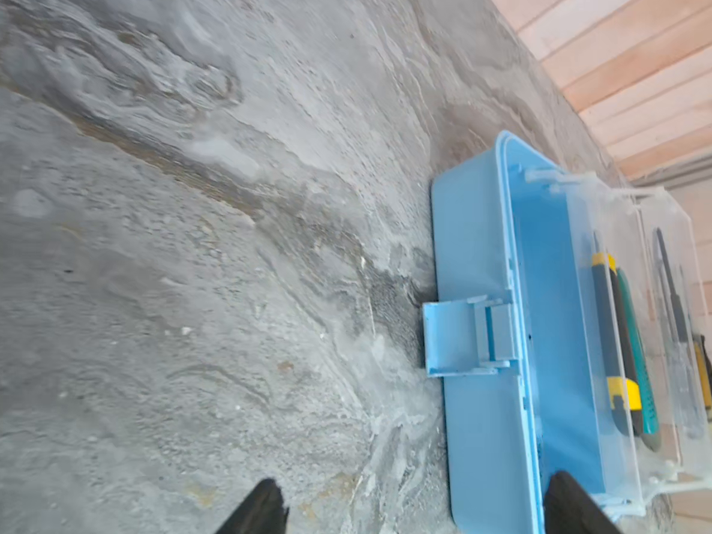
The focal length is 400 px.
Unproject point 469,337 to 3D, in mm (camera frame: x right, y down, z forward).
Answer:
(77, 45, 265)

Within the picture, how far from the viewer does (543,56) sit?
1.850 ft

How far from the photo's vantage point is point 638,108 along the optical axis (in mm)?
623

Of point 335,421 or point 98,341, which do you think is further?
point 335,421

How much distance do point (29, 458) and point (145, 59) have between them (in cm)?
16.1

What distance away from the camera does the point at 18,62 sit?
0.18 metres

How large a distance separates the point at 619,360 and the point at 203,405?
282 mm

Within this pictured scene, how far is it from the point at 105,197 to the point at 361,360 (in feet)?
0.50

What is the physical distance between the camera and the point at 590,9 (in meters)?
0.49

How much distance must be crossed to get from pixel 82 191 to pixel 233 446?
12.1 cm

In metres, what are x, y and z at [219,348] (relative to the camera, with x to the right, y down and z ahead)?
(-0.063, 0.036, 0.204)

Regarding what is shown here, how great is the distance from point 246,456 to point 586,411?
284 mm

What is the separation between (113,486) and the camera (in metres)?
0.17

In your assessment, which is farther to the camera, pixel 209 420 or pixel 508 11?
pixel 508 11

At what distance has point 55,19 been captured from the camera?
188 millimetres

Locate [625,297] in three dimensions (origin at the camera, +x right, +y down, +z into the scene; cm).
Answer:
(25.9, 2.8, 35.4)

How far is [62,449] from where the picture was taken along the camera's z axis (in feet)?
0.54

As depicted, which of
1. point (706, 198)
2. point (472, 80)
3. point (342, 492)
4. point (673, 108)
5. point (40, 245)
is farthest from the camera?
point (706, 198)

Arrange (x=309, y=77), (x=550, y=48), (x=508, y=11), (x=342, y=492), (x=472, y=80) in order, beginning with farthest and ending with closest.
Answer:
1. (x=550, y=48)
2. (x=508, y=11)
3. (x=472, y=80)
4. (x=309, y=77)
5. (x=342, y=492)

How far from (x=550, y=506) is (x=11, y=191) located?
20.3cm

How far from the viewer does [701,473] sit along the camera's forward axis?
0.29m

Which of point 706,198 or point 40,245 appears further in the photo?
point 706,198

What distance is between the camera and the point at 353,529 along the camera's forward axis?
22.9cm
